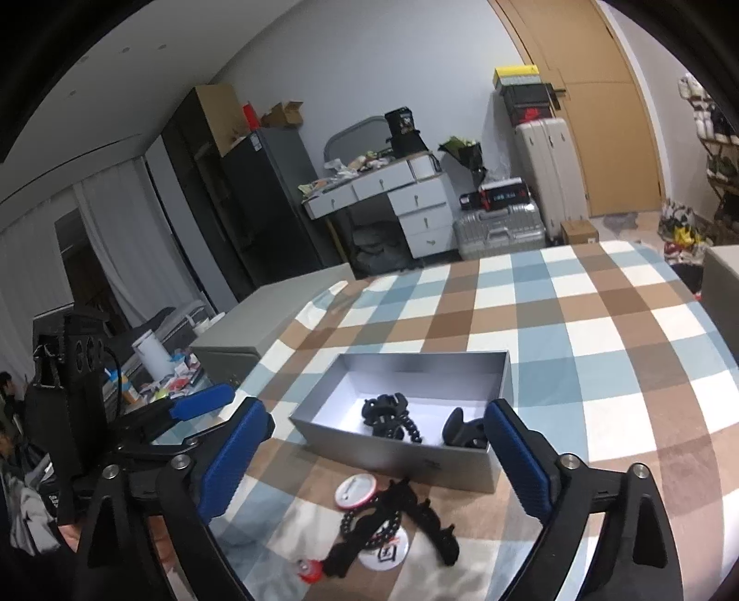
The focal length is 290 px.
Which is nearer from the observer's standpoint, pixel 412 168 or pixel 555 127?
pixel 555 127

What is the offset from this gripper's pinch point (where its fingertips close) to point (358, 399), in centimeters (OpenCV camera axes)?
(-2.3, 5.6, 19.8)

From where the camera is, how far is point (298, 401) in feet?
1.225

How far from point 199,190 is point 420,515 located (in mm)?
3003

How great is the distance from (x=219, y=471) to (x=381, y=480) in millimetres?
191

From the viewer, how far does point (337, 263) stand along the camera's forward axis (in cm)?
220.0

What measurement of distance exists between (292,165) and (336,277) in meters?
1.712

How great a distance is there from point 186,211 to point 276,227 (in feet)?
4.367

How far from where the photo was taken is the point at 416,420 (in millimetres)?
266

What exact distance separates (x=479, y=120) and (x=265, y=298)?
1.822 metres

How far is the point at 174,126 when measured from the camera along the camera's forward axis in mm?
1791

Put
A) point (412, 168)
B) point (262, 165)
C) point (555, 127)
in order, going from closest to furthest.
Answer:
point (555, 127) < point (412, 168) < point (262, 165)

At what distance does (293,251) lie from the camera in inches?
82.70

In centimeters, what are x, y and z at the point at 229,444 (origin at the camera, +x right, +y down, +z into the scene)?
(-4.7, 3.9, 7.7)

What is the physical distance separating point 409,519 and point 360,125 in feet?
7.383

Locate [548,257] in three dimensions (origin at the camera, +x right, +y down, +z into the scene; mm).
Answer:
(315, -116, 446)

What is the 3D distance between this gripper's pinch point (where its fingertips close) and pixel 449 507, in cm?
12.8

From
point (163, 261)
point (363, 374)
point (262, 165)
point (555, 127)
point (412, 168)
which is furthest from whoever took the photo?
point (163, 261)

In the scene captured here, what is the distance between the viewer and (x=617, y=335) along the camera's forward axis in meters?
0.234

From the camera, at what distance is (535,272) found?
0.423 meters

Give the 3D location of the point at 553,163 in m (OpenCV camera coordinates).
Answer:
(0.935, -0.832, 1.125)

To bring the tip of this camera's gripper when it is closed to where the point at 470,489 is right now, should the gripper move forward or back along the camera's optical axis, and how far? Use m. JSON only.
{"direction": "forward", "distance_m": 0.052}

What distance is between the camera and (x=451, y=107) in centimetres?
152.1

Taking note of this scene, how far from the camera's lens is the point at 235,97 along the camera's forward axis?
1.881 m

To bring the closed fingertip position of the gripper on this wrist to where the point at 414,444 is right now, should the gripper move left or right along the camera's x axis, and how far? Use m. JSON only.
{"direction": "right", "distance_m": 0.024}

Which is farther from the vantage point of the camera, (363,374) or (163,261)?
(163,261)

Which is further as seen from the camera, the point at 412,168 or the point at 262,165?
the point at 262,165
